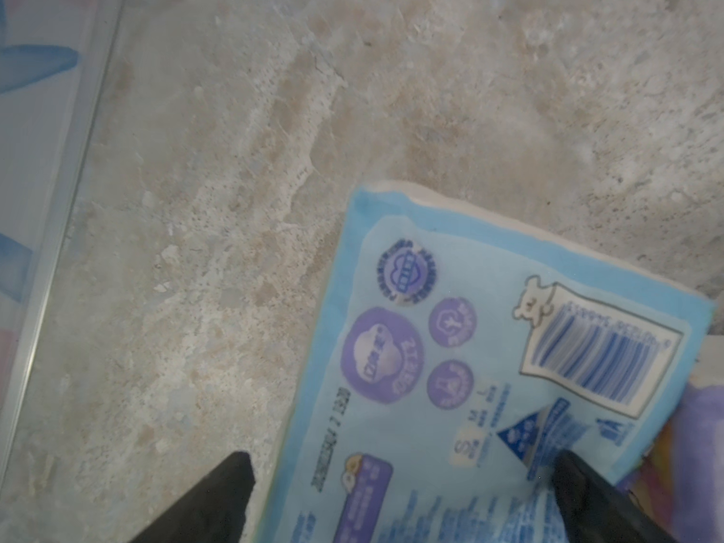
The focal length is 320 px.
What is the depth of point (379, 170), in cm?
13.5
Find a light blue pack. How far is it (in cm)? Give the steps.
Position in the image: (498, 350)
Edges: (305, 366), (638, 460)
Size in pixels = √((638 - 305)² + (460 - 366)²) = 346 px
True size ≈ 9.1 cm
Distance = focal length × true size / size in pixels = 320 × 9.1 / 346 = 8.4 cm
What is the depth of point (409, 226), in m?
0.078
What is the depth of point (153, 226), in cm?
14.8
